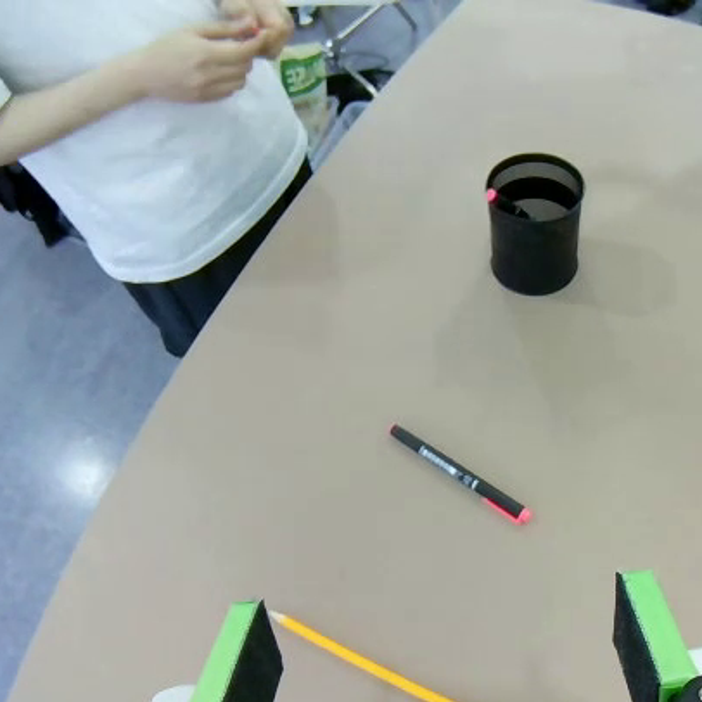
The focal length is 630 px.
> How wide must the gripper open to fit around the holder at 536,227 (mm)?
The estimated width of the holder at 536,227 is 74 millimetres.
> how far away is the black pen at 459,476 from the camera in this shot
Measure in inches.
From the viewpoint of this photo, the black pen at 459,476 is 19.3 inches away.
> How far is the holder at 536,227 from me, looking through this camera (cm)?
Seen from the camera, the holder at 536,227 lies at a depth of 48.2 centimetres.
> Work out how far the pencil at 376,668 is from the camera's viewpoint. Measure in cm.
From the lens, the pencil at 376,668 is about 43.6 centimetres away.
